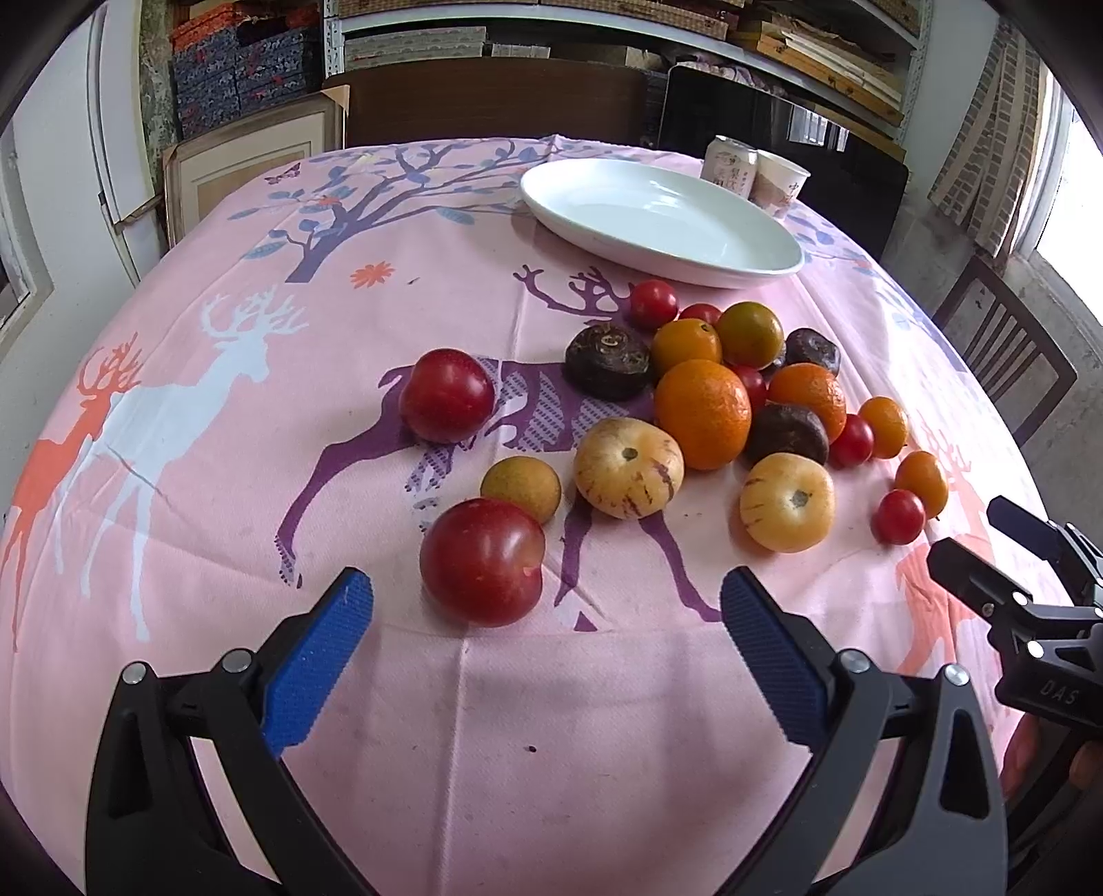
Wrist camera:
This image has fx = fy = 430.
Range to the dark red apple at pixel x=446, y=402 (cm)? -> The distance between the lens and the dark red apple at pixel x=446, y=402 is 16.0 centimeters.
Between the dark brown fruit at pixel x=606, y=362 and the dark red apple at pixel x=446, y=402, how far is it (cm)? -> Measured in 3D, the distance from the dark red apple at pixel x=446, y=402 to the dark brown fruit at pixel x=606, y=362 is 7.9 centimeters.
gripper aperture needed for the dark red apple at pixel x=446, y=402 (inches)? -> To grasp the dark red apple at pixel x=446, y=402, the gripper must open about 1.4 inches.
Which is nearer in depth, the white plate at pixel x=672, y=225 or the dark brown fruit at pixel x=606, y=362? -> Measured from the camera, the closer of the white plate at pixel x=672, y=225 and the dark brown fruit at pixel x=606, y=362 is the dark brown fruit.
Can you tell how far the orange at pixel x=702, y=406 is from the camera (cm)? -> Relative to the camera, the orange at pixel x=702, y=406 sits at a depth of 15.8 centimeters.
